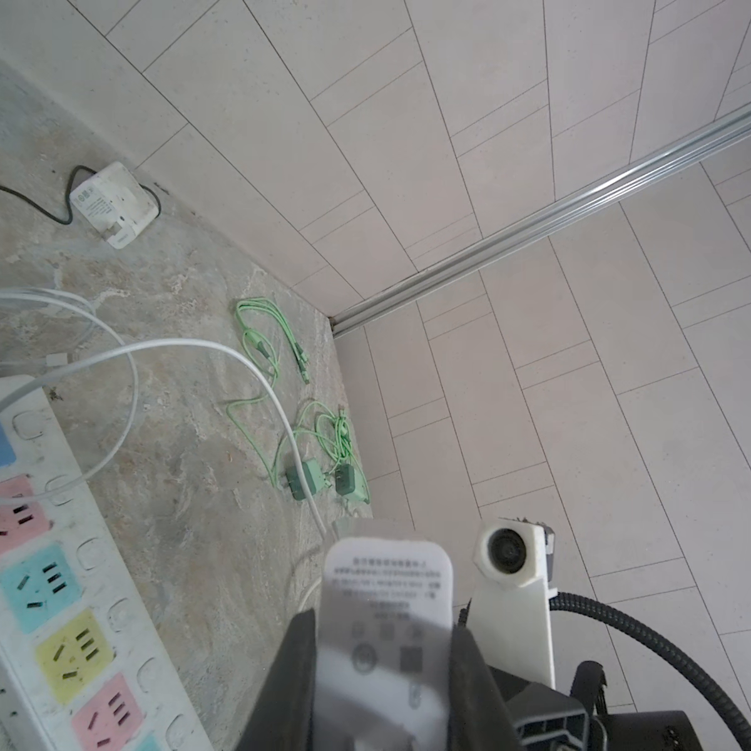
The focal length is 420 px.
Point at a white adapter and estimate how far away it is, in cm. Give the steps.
Position in the image: (111, 199)
Edge pixels: (92, 224), (137, 183)
Size in pixels = √((137 − 92)² + (224 − 183)²) = 61 px
Real size ≈ 6.0 cm
Distance from the camera = focal length × real size / size in pixels = 420 × 6.0 / 61 = 41.3 cm
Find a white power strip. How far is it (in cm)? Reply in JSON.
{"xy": [31, 582], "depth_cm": 23.6}
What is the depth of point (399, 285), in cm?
85.7
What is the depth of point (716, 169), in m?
0.671
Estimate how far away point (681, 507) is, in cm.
61.5
